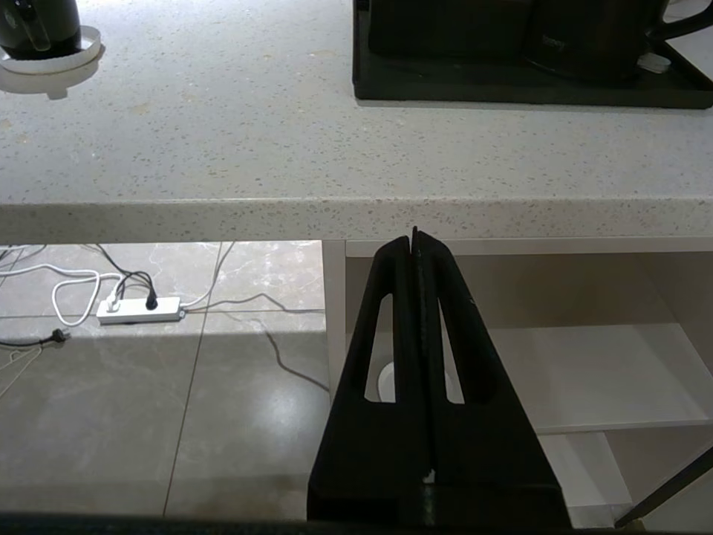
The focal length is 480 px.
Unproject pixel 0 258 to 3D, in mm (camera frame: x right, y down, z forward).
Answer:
(-1038, -25, 1422)

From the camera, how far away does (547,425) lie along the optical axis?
0.613m

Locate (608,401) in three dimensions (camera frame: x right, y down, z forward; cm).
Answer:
(34.8, 18.5, 64.2)

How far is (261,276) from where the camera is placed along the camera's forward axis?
1.372 meters

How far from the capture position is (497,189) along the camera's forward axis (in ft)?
1.136

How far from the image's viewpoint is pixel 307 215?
0.341 meters

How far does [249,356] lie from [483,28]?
3.100 feet

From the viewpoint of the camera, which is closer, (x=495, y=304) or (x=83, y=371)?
(x=495, y=304)

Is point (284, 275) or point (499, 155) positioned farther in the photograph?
point (284, 275)

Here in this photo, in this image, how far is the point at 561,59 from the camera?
466 mm

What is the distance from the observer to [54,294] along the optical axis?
133.2 cm

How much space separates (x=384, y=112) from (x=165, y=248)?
46.54 inches

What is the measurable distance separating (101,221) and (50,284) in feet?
4.006

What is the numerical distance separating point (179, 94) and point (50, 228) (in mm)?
173

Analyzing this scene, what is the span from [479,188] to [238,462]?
0.895 meters

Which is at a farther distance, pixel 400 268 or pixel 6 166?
pixel 6 166

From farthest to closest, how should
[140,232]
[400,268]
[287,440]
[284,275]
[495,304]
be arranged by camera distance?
[284,275], [287,440], [495,304], [140,232], [400,268]

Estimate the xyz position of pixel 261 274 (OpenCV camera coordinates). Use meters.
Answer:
(-0.267, 0.020, 1.377)

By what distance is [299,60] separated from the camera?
497mm

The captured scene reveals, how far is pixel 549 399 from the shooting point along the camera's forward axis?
0.643m

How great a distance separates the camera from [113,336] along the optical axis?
1243 millimetres

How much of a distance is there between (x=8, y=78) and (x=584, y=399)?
76.1 centimetres

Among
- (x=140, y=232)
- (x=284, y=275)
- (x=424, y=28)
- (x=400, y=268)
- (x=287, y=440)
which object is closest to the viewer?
(x=400, y=268)
